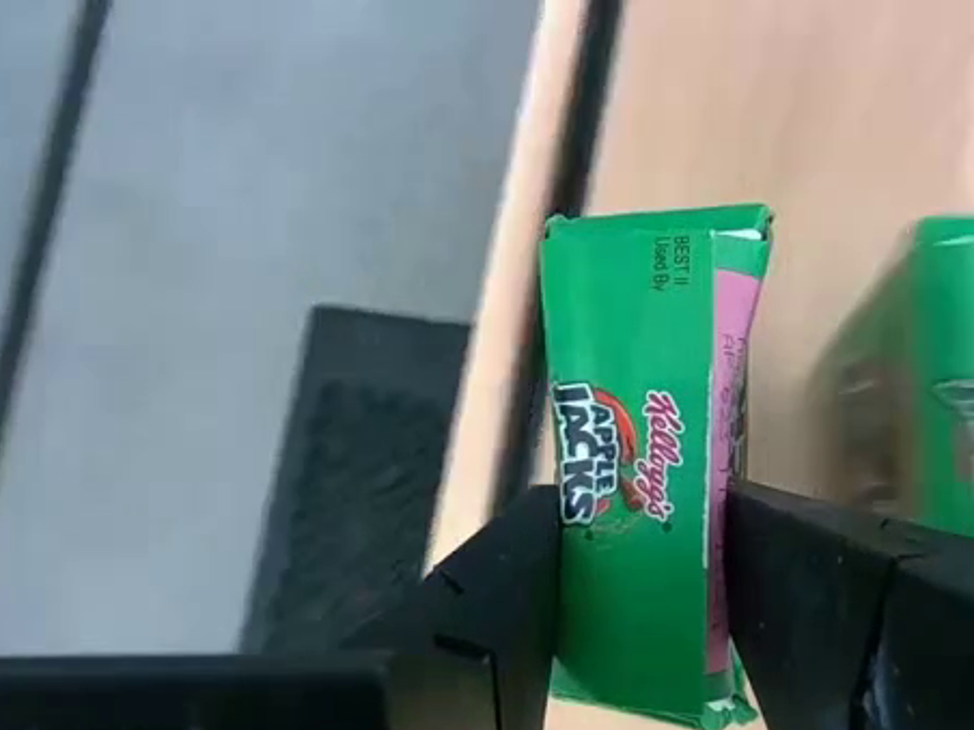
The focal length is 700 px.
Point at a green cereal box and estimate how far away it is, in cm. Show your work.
Pixel: (651, 272)
Edge pixels: (637, 710), (656, 213)
Span in pixels = √((656 − 637)² + (710 − 213)²) = 497 px
Actual span ≈ 6.8 cm
Depth = focal length × actual span ÷ span in pixels = 700 × 6.8 ÷ 497 = 9.6 cm
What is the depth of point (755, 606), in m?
0.083
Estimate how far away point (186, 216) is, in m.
1.278
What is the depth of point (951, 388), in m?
0.101
